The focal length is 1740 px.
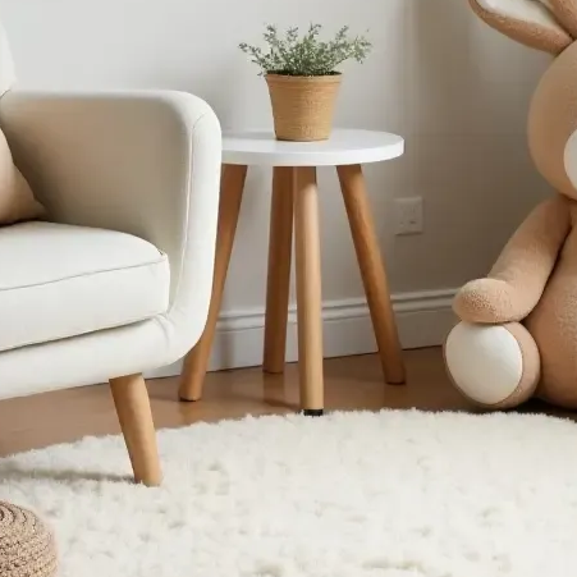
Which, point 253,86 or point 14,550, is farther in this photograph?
point 253,86

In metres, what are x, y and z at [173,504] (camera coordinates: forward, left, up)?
(2.84, 0.18, -0.35)

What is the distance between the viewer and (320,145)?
3444 mm

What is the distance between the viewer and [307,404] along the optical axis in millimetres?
3408

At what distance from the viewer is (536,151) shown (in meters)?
3.59

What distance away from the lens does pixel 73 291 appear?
2.73 meters

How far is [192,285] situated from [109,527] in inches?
17.6

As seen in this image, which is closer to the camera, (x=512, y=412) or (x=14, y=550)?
(x=14, y=550)

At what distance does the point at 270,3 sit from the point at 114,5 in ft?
1.16

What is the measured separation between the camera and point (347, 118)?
3.89 m

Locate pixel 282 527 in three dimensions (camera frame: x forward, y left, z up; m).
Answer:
(2.73, 0.01, -0.37)

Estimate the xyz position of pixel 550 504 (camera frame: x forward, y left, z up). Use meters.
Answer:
(2.82, -0.43, -0.35)

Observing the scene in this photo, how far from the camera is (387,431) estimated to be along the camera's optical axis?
10.7 ft

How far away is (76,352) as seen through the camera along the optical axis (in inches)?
110

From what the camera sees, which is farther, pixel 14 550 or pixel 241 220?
pixel 241 220

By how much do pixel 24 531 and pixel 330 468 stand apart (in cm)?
74

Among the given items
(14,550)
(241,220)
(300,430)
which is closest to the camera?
(14,550)

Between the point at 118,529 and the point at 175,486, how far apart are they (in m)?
0.22

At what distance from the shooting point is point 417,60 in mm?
3933

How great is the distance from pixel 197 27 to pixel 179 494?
1.22 meters

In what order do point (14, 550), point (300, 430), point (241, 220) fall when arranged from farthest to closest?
point (241, 220) > point (300, 430) > point (14, 550)

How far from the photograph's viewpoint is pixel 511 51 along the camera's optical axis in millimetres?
3998

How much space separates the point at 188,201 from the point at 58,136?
0.33 meters
